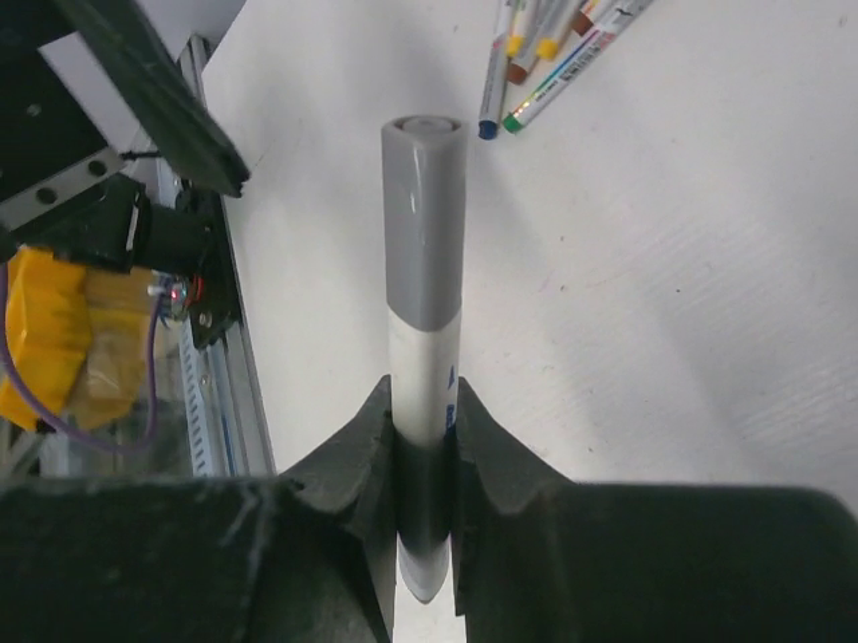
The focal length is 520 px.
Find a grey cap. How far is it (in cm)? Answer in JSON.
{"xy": [424, 148], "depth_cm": 6.9}
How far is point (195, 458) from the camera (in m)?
0.471
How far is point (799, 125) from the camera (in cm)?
19.9
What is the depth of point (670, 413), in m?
0.213
